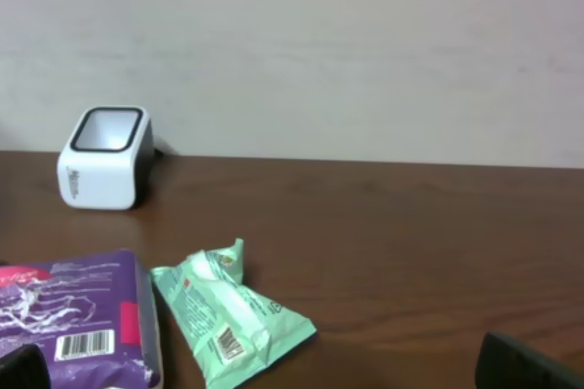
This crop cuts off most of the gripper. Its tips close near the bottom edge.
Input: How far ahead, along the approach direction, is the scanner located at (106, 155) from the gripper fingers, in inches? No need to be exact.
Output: 15 inches.
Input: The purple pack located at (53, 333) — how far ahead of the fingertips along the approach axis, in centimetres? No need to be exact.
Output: 13 centimetres.
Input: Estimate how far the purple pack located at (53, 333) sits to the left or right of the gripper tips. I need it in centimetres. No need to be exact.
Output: Left: 12 centimetres.
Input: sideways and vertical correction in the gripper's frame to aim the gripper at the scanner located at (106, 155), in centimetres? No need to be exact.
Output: Left: 16 centimetres, down: 5 centimetres.
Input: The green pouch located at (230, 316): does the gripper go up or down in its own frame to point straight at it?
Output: Down.
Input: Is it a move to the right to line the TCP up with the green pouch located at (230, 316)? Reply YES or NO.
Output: NO.
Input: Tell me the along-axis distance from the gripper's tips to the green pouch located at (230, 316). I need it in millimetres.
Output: 167 millimetres.
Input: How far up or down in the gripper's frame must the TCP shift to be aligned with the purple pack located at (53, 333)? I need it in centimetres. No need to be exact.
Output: Down: 9 centimetres.
